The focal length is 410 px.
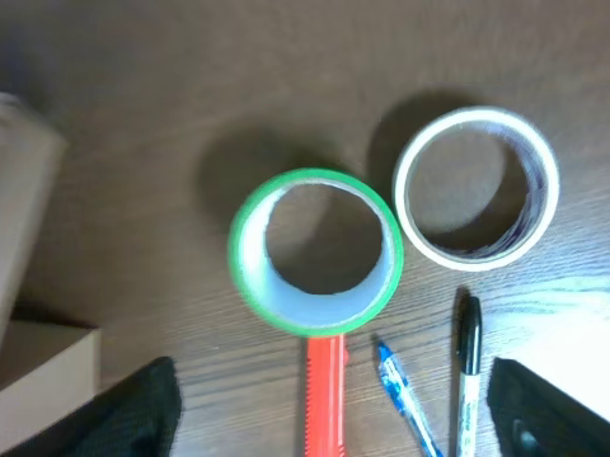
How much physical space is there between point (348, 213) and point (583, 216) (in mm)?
146

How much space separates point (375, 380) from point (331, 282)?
0.07 m

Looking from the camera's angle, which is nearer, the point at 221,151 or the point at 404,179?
the point at 404,179

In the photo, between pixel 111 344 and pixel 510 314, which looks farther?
pixel 111 344

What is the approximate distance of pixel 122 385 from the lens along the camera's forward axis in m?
0.08

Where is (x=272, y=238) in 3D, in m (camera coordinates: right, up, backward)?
(-0.020, -0.006, -0.267)

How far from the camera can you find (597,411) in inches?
10.32

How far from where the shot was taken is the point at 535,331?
0.26 meters

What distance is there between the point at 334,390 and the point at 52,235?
0.694 feet

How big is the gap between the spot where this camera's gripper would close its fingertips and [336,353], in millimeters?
179

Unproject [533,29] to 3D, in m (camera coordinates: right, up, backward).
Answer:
(0.133, 0.116, -0.229)

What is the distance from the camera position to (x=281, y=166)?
25.8 cm

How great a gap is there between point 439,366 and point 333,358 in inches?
2.80

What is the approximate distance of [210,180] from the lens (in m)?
0.27

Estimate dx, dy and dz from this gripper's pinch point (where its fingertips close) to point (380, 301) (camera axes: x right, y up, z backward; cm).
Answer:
(3.3, -0.4, -11.9)

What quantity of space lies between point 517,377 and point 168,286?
241 mm

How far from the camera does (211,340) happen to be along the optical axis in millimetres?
283

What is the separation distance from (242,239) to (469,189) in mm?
141

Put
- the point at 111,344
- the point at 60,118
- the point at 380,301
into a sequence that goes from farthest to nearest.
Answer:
the point at 111,344, the point at 60,118, the point at 380,301

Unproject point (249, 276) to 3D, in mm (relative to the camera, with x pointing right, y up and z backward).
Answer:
(-29, -25, -224)

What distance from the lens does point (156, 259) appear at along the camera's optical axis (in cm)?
27.8

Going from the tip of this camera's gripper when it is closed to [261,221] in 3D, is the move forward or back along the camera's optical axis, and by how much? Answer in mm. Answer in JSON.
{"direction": "forward", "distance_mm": 143}

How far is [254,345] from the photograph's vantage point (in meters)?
0.28

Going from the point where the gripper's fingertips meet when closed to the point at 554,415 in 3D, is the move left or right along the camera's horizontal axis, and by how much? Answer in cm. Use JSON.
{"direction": "right", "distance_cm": 3.4}

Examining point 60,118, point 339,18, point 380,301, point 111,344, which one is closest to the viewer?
point 380,301

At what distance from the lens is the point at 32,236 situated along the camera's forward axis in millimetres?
284

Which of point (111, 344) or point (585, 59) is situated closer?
point (585, 59)
